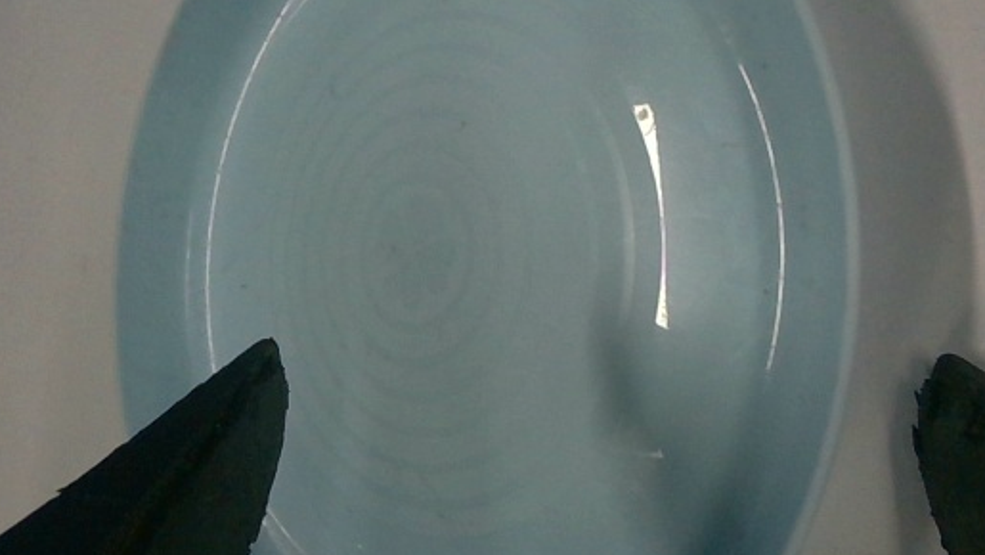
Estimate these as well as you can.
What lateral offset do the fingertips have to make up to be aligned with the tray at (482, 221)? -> 0.8 inches left
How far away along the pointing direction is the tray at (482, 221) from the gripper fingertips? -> 2.0 inches
